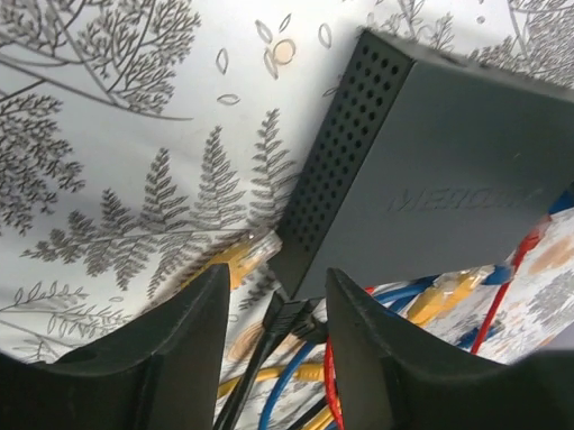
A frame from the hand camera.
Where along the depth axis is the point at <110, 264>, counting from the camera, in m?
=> 0.152 metres.
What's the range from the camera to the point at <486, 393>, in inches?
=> 1.6 inches.
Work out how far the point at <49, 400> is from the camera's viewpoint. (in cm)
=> 4.0 centimetres.
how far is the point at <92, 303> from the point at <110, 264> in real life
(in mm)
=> 20 millimetres.
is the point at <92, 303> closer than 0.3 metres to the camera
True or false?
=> True.
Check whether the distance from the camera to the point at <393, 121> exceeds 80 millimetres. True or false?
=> True.
